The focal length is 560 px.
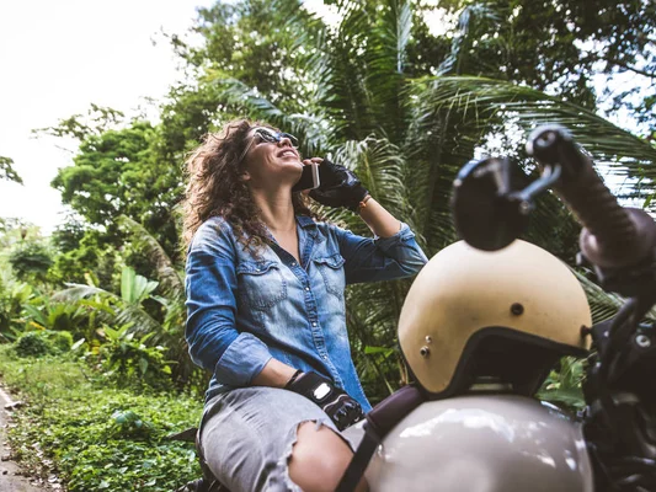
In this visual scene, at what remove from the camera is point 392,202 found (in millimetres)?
5264

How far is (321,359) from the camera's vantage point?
1.62 m

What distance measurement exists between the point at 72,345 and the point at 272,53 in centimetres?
801

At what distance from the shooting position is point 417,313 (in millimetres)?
1026

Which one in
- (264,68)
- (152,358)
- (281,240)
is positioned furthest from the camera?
(264,68)

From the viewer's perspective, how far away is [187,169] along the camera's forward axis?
243 cm

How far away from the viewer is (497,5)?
8.05 metres

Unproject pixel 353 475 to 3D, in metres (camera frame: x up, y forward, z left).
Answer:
(-0.41, 1.00, -0.05)

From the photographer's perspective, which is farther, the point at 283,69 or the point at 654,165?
the point at 283,69

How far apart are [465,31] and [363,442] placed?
7.14m

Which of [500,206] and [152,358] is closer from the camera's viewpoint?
[500,206]

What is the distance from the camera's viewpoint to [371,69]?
7013 millimetres

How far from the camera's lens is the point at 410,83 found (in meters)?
6.50

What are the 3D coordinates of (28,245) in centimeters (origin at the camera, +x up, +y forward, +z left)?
(2, 1834, 983)

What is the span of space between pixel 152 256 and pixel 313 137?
12.3 ft

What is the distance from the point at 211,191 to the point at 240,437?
3.28 ft

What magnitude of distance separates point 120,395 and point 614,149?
5664mm

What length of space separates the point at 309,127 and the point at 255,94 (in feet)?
3.96

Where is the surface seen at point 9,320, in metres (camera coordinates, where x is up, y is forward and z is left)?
(-1.76, 13.19, 7.54)

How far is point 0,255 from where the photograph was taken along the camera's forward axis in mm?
25763

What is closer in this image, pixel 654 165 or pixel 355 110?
pixel 654 165

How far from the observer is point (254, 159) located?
2.01 metres

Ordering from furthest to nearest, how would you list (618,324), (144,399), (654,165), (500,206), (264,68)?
(264,68), (144,399), (654,165), (618,324), (500,206)
